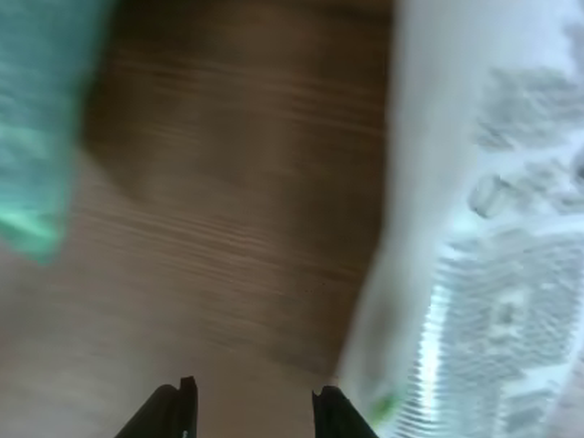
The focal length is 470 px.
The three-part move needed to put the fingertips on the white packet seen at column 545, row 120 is 0.045 meters to the right, 0.059 meters up and 0.001 meters back.
